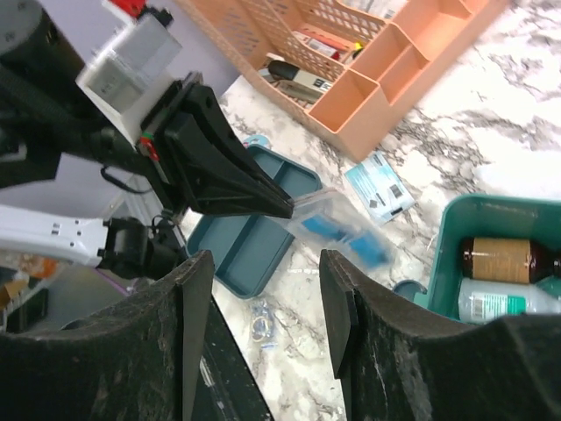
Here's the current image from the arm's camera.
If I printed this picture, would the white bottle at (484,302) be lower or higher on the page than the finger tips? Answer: Lower.
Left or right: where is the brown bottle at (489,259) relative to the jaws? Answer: Right.
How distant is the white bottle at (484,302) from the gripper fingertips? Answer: 27.8 cm.
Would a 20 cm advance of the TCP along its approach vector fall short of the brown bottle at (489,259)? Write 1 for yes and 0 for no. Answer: 0
